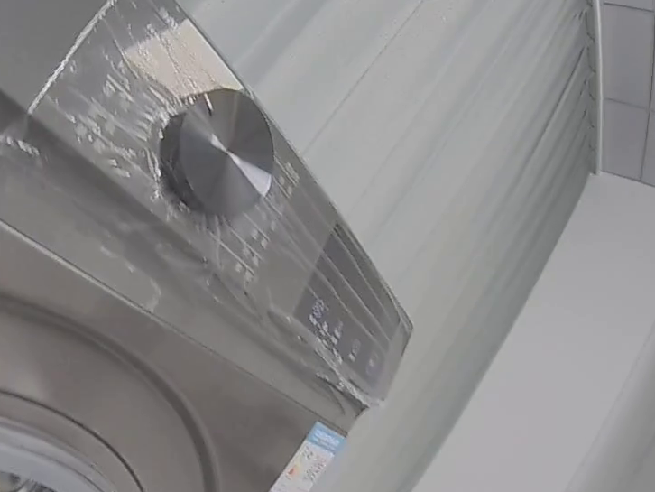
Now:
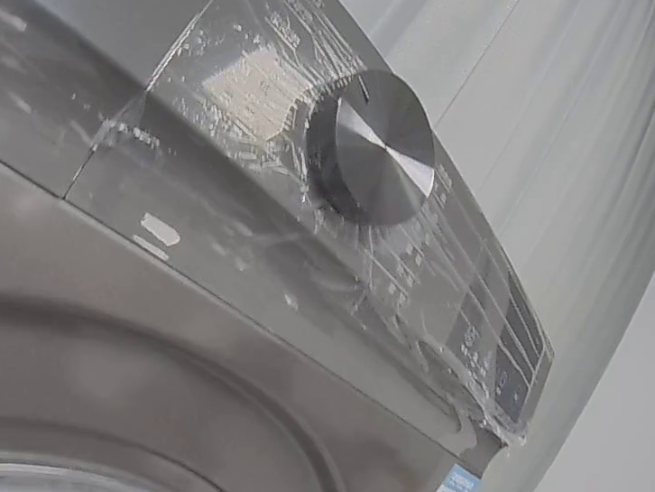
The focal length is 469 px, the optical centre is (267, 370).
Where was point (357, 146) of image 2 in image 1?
[202, 152]
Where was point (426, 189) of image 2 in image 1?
[262, 186]
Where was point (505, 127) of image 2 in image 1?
[405, 115]
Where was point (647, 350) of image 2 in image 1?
[540, 329]
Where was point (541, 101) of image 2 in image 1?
[443, 92]
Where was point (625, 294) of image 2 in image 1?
[521, 276]
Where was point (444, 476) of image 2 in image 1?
[307, 432]
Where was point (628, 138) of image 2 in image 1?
[529, 130]
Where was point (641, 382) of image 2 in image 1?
[534, 358]
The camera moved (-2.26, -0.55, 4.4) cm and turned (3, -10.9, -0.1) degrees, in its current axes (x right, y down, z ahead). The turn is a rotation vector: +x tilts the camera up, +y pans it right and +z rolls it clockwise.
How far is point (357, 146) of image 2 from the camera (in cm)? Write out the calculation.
Same point in image 1: (202, 152)
Lens distortion: too large to triangulate
Estimated depth ~ 15.0 cm
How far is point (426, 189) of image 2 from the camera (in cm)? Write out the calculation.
Same point in image 1: (262, 186)
Lens distortion: too large to triangulate
Estimated depth ~ 17.8 cm
